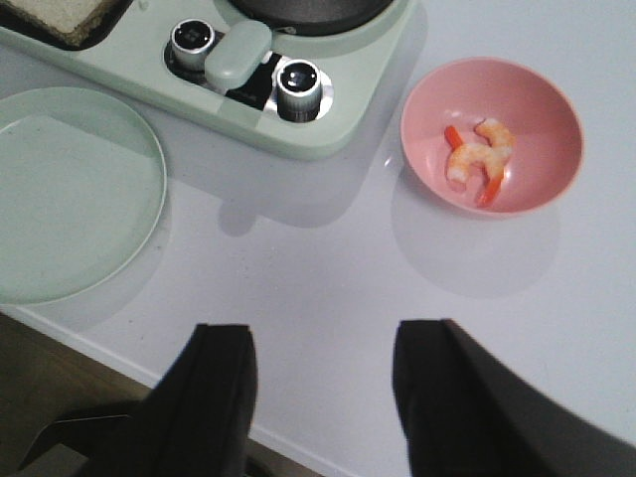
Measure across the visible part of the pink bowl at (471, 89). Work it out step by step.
True size ≈ 13.2 cm
Opposite edges: (403, 110), (579, 164)
Size in pixels = sqrt((579 - 403)^2 + (164 - 110)^2) = 184 px
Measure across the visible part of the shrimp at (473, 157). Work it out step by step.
True size ≈ 4.2 cm
Opposite edges: (453, 150), (503, 168)
Size in pixels = sqrt((503 - 453)^2 + (168 - 150)^2) = 53 px
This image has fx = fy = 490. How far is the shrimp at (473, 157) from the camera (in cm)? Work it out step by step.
Depth = focal length * true size / size in pixels = 490 * 4.2 / 53 = 38.8 cm
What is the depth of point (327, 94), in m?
0.365
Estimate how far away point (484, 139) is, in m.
0.414
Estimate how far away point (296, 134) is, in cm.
35.5
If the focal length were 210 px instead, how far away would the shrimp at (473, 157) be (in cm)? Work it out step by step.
Depth = focal length * true size / size in pixels = 210 * 4.2 / 53 = 16.6 cm
